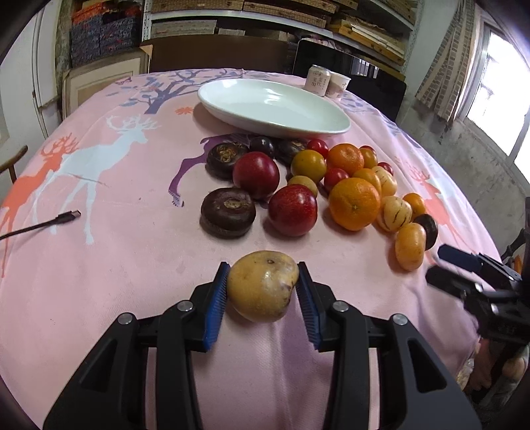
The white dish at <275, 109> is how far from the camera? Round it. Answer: Approximately 13 in.
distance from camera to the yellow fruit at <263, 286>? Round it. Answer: Depth: 4 in.
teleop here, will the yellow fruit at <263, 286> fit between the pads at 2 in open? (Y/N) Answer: Y
